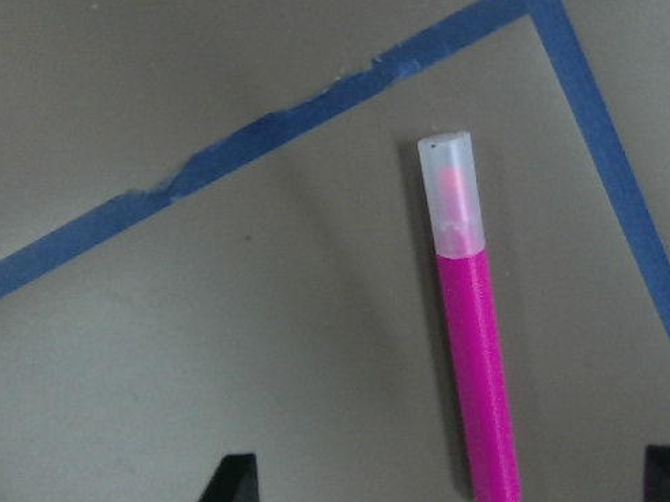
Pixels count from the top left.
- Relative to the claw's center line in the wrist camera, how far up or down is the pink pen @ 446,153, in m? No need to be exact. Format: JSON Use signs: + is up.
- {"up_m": 0.08}
